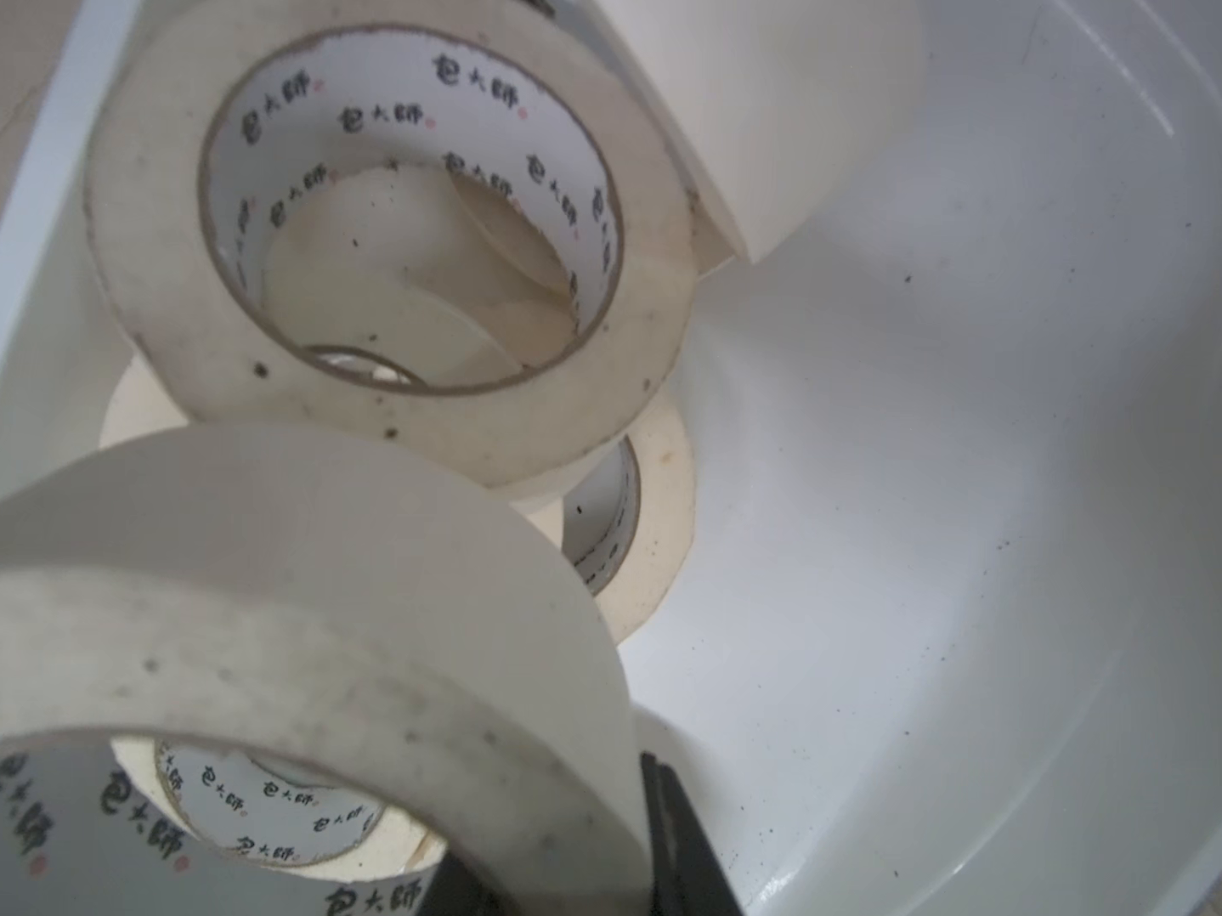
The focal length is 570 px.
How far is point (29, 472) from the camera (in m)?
0.143
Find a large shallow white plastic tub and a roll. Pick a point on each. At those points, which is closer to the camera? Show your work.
Large shallow white plastic tub: pixel (1026, 623), depth ~ 23.8 cm
Roll: pixel (324, 74), depth ~ 12.6 cm
Comparison: 12.6 < 23.8
Answer: roll
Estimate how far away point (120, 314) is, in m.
0.101
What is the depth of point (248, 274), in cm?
13.1
